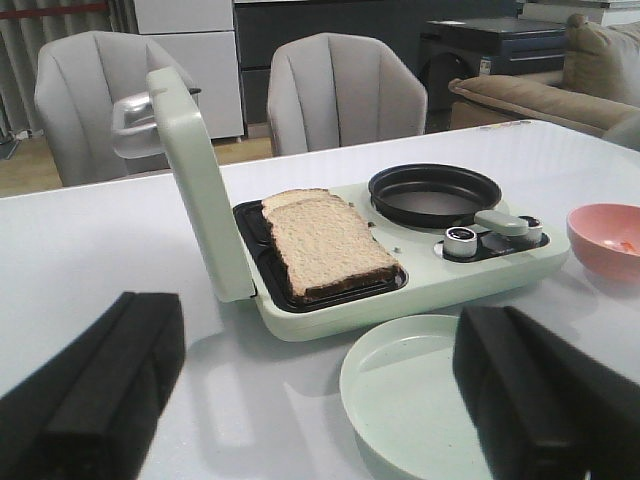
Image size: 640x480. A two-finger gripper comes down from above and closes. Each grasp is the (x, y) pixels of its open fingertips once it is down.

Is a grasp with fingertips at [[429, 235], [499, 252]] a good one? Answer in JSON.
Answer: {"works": false, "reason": "blocked"}

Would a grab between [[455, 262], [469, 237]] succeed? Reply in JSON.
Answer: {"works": false, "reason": "blocked"}

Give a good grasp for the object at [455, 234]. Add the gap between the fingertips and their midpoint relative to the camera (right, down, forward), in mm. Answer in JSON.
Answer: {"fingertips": [[442, 231], [471, 266]], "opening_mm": 73, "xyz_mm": [143, 32, 519]}

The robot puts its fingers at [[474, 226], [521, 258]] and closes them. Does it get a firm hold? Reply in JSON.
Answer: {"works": true}

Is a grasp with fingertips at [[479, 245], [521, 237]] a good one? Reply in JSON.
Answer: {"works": true}

